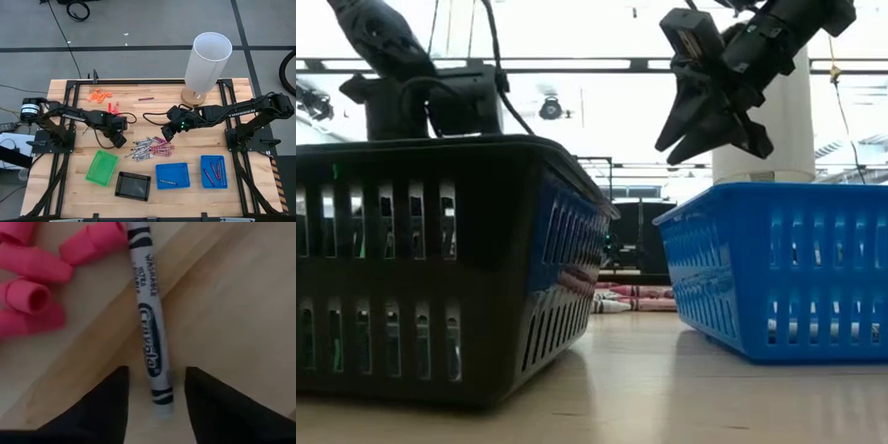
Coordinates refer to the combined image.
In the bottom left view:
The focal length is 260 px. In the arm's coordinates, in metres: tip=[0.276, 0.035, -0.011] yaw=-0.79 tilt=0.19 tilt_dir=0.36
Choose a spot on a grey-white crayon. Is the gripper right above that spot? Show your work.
Grey-white crayon: pixel (148, 307)
Spot straight below the gripper: (159, 379)
Error right in the picture ~ -0.005 m
Error up in the picture ~ 0.030 m
Picture right, in the arm's axes = (cos(yaw), sin(yaw)) = (cos(-0.79), sin(-0.79)) = (0.704, -0.710)
Picture up, in the arm's axes = (-sin(yaw), cos(yaw)) = (0.710, 0.704)
Move = error right * picture right + error up * picture up = -0.005 * (0.704, -0.710) + 0.030 * (0.710, 0.704) = (0.018, 0.025) m
Goal = tip + move = (0.276, 0.035) + (0.018, 0.025) = (0.294, 0.060) m
Distance to move = sqrt(0.018**2 + 0.025**2) = 0.031 m
Lined up (within 0.02 m)? 0.031 >= 0.02, so no
